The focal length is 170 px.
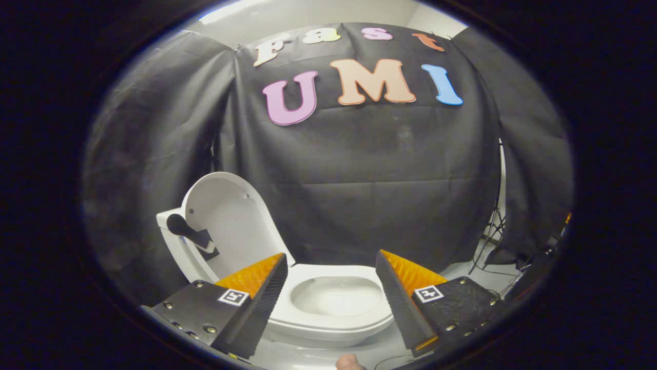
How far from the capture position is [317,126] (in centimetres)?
62.0

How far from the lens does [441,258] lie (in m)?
0.608

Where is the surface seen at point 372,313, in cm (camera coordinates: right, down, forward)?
(9.2, 32.5, 28.6)

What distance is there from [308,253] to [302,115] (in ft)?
2.248

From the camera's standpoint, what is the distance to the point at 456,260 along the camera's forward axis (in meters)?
0.588

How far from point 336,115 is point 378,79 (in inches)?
10.84

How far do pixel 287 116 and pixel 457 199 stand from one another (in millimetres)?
821

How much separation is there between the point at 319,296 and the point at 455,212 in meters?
0.624

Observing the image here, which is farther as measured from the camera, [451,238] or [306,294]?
[451,238]

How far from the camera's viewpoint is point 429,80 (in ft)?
1.608

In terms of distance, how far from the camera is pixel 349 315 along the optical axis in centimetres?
31.1

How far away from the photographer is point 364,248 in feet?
2.144

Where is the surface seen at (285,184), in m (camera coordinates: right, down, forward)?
(-0.199, -0.033, 0.680)

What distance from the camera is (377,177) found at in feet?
1.973

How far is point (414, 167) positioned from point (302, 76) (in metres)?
0.676

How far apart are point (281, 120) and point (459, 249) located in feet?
3.460

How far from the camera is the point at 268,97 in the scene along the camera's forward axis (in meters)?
0.646

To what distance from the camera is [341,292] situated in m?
0.413

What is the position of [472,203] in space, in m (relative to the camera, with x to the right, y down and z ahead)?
(0.612, 0.061, 0.549)

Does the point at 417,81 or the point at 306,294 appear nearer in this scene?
the point at 306,294

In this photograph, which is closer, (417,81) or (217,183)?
(217,183)
